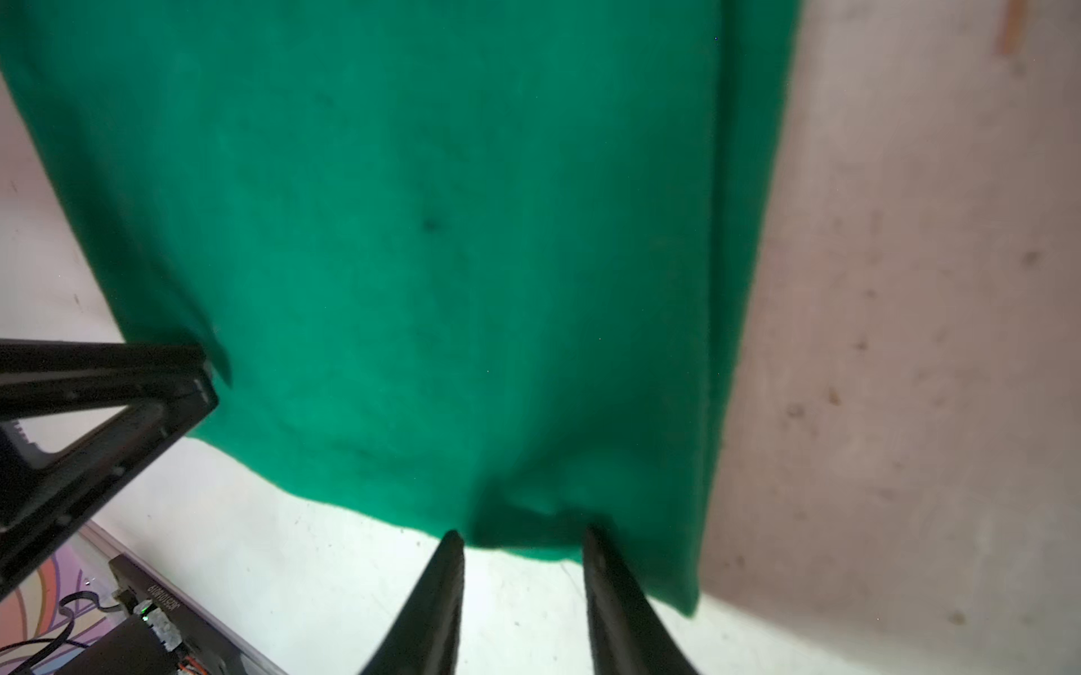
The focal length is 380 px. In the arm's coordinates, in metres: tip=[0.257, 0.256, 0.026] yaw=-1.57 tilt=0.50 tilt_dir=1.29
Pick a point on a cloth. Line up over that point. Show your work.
Cloth: pixel (437, 234)
Spot straight below the gripper: (536, 522)
Gap right in the picture ≈ -0.017 m
Gap up in the picture ≈ 0.071 m
Picture right, in the arm's axes = (cos(yaw), sin(yaw)) = (cos(-1.57), sin(-1.57)) = (0.001, -1.000)
Picture up, in the arm's axes = (-sin(yaw), cos(yaw)) = (1.000, 0.001)
Move = gap right × picture right + gap up × picture up = -0.017 × (0.001, -1.000) + 0.071 × (1.000, 0.001) = (0.071, 0.017) m
Goal = tip + move = (0.257, 0.256) + (0.071, 0.017) = (0.328, 0.273) m
Length of the move = √(0.071² + 0.017²) = 0.073 m
Already lined up (within 0.02 m)? 0.073 ≥ 0.02, so no
